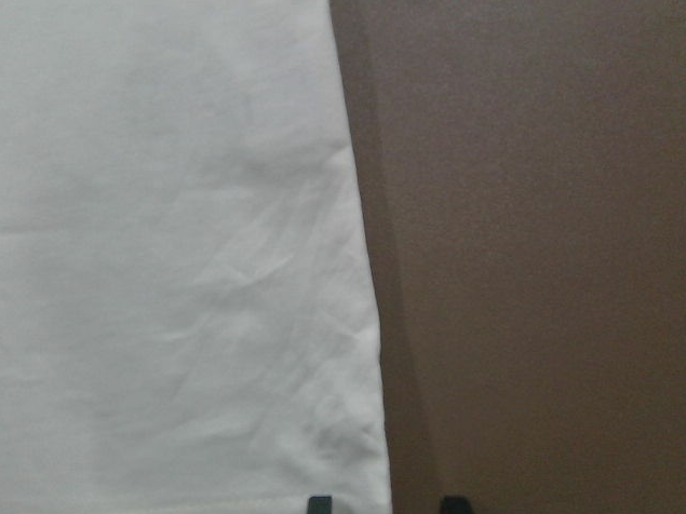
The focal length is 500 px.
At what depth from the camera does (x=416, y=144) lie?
6.01 inches

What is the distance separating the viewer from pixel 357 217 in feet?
0.502

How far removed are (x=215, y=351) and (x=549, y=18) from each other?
5.67 inches

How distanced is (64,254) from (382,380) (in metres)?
0.110

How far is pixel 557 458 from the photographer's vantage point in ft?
0.475

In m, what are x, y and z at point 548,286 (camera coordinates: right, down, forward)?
(0.060, 0.009, 0.147)

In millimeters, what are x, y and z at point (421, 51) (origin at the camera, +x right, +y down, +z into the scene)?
(24, -64, 154)

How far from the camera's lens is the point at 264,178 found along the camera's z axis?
0.157 m

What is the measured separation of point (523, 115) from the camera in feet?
0.492

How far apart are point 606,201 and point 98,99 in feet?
0.532

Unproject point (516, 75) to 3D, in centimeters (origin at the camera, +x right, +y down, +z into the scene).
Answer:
(5.3, -5.5, 15.1)

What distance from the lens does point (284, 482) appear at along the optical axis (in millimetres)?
152

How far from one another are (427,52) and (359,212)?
0.176 feet

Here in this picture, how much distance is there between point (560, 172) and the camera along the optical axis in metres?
0.148

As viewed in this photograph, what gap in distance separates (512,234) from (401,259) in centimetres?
3.4

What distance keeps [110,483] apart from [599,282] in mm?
161

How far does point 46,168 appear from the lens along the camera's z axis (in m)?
0.164

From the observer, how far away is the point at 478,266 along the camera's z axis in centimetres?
14.9
